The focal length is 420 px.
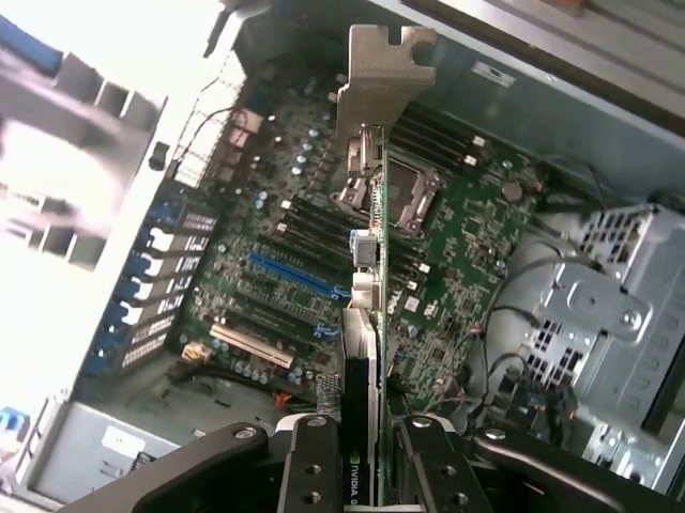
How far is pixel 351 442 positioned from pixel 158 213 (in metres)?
0.24

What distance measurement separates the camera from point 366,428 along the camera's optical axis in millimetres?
121

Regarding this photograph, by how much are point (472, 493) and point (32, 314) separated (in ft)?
1.66

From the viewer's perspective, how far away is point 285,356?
0.42m

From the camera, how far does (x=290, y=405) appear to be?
395 millimetres

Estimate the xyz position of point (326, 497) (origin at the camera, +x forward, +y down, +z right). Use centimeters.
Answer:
(7.3, 4.1, -0.3)

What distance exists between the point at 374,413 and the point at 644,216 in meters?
0.35

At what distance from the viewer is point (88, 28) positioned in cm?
43.4

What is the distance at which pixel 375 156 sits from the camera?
0.14 m

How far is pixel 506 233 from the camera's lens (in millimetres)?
429

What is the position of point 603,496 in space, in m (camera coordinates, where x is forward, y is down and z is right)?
(0.076, 0.043, 0.048)

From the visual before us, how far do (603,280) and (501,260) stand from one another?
98 mm

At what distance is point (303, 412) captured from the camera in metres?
0.39

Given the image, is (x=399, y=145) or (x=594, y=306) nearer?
(x=594, y=306)

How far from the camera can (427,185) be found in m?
0.42

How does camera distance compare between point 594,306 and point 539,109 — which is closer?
point 539,109

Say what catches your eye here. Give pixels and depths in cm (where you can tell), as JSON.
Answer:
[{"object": "metal bracket", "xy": [383, 75], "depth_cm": 11.0}, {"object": "motherboard", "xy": [471, 214], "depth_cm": 42.7}, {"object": "gpu", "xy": [375, 246]}]

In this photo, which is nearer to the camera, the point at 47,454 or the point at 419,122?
the point at 47,454
